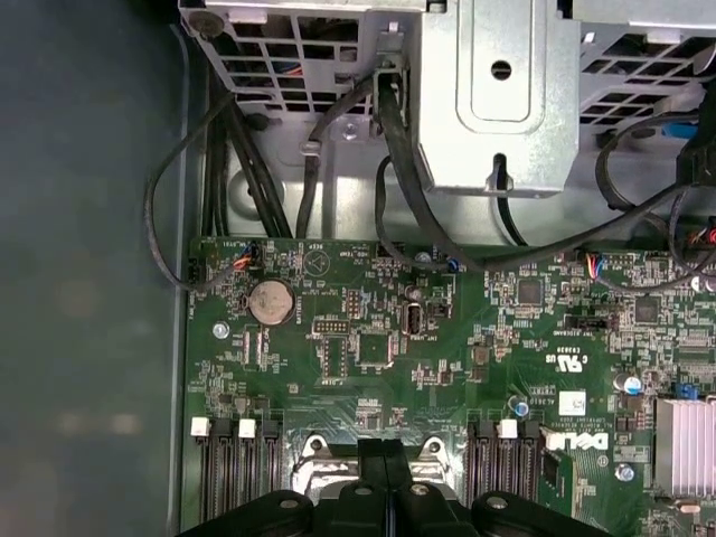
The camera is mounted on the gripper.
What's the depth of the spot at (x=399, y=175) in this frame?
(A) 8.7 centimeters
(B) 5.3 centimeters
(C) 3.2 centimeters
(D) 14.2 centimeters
(D) 14.2 centimeters

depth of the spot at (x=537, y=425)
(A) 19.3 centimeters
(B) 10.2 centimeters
(A) 19.3 centimeters

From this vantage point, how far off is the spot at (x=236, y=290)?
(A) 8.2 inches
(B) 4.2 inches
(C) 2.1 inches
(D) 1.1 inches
(A) 8.2 inches

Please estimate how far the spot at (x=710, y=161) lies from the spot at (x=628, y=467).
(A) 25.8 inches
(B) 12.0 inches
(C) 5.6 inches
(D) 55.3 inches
(C) 5.6 inches

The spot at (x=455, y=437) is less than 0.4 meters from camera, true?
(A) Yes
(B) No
(A) Yes

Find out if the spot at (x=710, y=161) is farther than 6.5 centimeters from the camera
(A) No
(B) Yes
(B) Yes

